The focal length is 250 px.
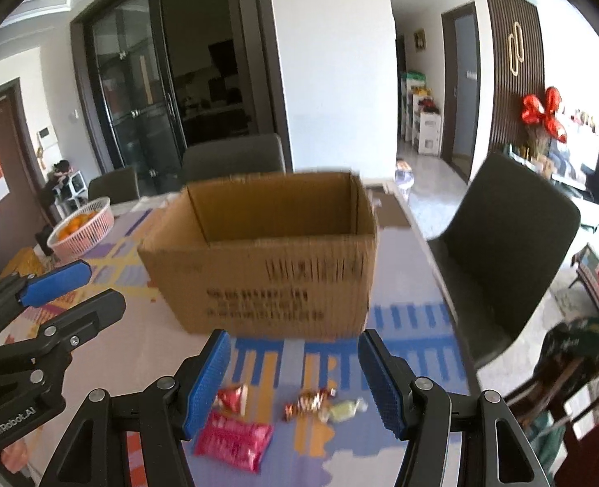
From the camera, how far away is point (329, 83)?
111.8 centimetres

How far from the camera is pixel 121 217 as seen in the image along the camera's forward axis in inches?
26.33

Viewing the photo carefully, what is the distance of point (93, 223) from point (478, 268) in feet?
3.550

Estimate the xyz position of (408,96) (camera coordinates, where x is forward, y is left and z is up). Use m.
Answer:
(3.109, -1.627, 2.247)

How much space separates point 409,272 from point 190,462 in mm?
389

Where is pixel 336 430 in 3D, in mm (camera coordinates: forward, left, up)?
(198, -38, -183)

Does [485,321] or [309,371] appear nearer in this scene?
[309,371]

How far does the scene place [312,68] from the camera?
1076 millimetres

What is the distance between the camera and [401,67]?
3.304 metres

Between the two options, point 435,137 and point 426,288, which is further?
point 435,137

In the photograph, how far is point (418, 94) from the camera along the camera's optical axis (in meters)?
2.861

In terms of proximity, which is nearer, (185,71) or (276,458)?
(276,458)

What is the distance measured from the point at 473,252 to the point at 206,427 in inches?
29.43

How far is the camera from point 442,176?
8.246ft

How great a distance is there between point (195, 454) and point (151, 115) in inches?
75.17

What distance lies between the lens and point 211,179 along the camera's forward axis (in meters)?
0.804

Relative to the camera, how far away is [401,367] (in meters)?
0.079

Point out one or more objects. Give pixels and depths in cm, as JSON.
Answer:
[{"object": "red wrapped snack", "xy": [231, 397], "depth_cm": 22.1}, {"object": "red-gold candy", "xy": [309, 401], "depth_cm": 21.5}, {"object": "pale green candy", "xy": [344, 409], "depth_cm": 20.8}, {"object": "pink snack packet", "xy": [233, 438], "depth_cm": 18.2}, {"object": "table", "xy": [373, 471], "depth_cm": 15.6}]
